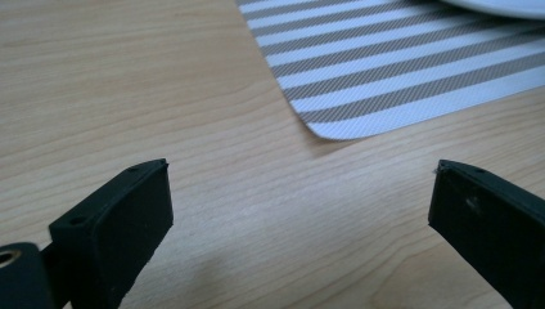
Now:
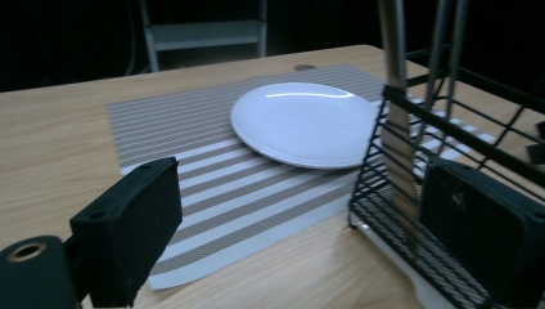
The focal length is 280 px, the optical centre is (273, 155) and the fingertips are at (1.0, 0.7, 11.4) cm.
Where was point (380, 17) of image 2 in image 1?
out of view
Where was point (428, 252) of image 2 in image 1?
out of view
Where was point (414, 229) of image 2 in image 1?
out of view
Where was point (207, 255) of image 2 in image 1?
[381, 109]
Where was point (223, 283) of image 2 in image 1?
[402, 146]
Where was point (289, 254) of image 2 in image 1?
[490, 123]
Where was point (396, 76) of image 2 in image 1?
out of view
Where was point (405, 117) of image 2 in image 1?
out of view
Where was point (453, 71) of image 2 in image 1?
out of view
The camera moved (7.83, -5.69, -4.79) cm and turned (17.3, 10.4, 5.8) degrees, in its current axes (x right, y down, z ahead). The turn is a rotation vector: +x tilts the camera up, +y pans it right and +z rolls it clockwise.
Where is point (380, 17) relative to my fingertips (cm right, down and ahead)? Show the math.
Same point in image 1: out of view, so can't triangulate
Estimated depth ≈ 15.4 cm
Right of the camera = (x - centre x) · depth / focal length = (380 - 273) · 15.4 / 280 = 5.9 cm
Down from the camera = (y - centre y) · depth / focal length = (17 - 155) · 15.4 / 280 = -7.6 cm
From the fingertips = (right, down, depth) - fingertips = (5.9, -7.6, 15.4) - (1.0, 0.7, 11.4) = (4.9, -8.3, 4.0) cm
Would the fingertips close on that exact spot? no
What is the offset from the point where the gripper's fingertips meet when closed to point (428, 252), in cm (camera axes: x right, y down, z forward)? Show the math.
Same point in image 1: out of view, so can't triangulate
Estimated depth ≈ 22.0 cm
Right of the camera ≈ 12.3 cm
Down from the camera ≈ 7.8 cm
From the fingertips = (right, down, depth) - fingertips = (12.3, 7.8, 22.0) - (1.0, 0.7, 11.4) = (11.3, 7.1, 10.6) cm
Would the fingertips close on that exact spot? no
